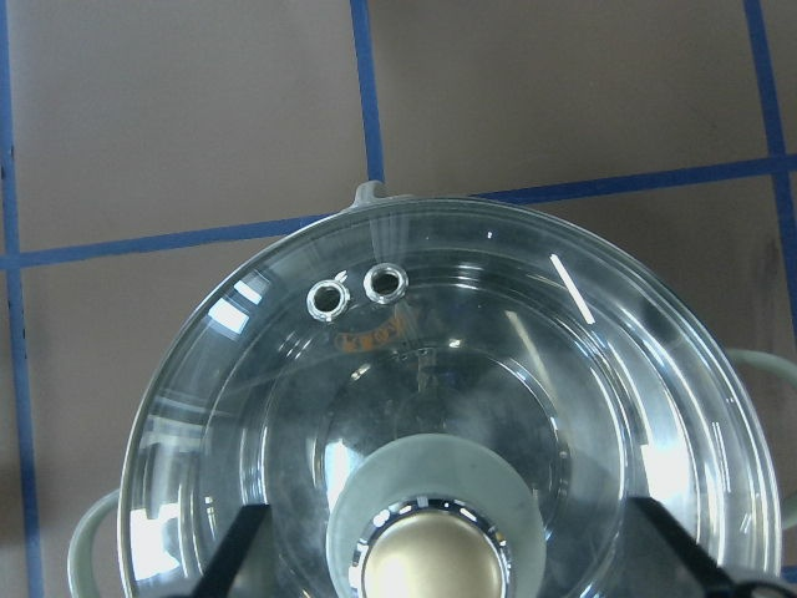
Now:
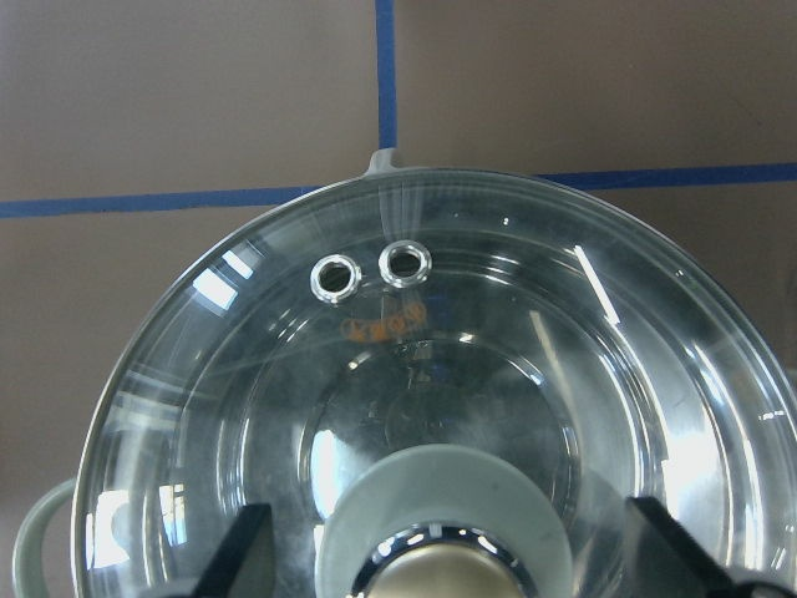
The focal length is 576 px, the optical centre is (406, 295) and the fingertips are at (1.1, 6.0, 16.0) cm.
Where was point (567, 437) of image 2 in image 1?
[555, 427]
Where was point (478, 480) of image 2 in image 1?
[459, 461]
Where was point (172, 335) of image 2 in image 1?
[192, 360]
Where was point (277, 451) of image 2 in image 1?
[289, 451]
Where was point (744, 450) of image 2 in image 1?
[705, 431]
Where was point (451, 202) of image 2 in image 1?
[426, 226]
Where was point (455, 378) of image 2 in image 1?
[448, 381]
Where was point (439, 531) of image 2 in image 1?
[425, 503]
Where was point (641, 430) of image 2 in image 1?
[622, 417]
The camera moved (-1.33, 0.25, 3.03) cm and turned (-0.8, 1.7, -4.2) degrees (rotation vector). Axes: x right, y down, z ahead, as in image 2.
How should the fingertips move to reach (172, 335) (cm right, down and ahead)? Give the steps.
Match in image 1: (192, 360)
Lens distortion: small
With the camera's turn undone = (192, 360) rotated by (0.8, -1.7, 4.2) degrees = (169, 336)
Disparity in x = 169 − 172 = -3 px, too small to triangulate
Depth by eye ≈ 20.0 cm
Right of the camera = (x − centre x) × depth / focal length = (172 − 406) × 20.0 / 576 = -8.1 cm
Down from the camera = (y − centre y) × depth / focal length = (335 − 295) × 20.0 / 576 = 1.4 cm
From the fingertips = (right, down, depth) − fingertips = (-8.1, 1.4, 20.0) − (1.1, 6.0, 16.0) = (-9.2, -4.6, 4.0) cm
Between the fingers? no
